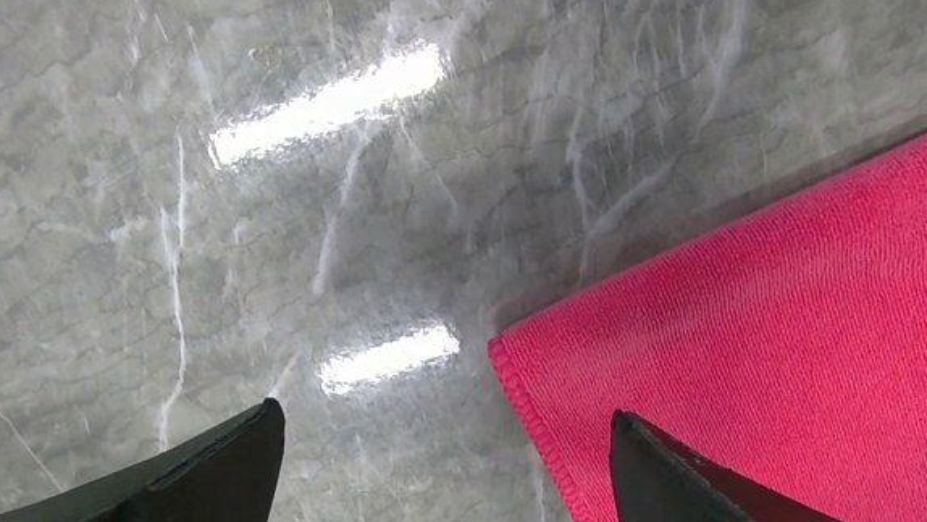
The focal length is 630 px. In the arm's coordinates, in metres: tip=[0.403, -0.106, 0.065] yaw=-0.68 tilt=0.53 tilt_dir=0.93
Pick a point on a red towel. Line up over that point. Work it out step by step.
Red towel: pixel (803, 343)
Spot straight below the gripper: (455, 345)
Offset right in the image ~ 0.105 m
Offset up in the image ~ 0.004 m
Image right, in the arm's axes = (cos(yaw), sin(yaw)) = (cos(-0.68), sin(-0.68)) = (0.778, -0.629)
Image up, in the arm's axes = (-sin(yaw), cos(yaw)) = (0.629, 0.778)
Move = offset right * image right + offset up * image up = 0.105 * (0.778, -0.629) + 0.004 * (0.629, 0.778) = (0.084, -0.063) m
New position = tip + move = (0.403, -0.106) + (0.084, -0.063) = (0.487, -0.169) m
Length of the move = sqrt(0.084**2 + (-0.063)**2) = 0.105 m
Already lined up (within 0.02 m)? 0.105 >= 0.02, so no
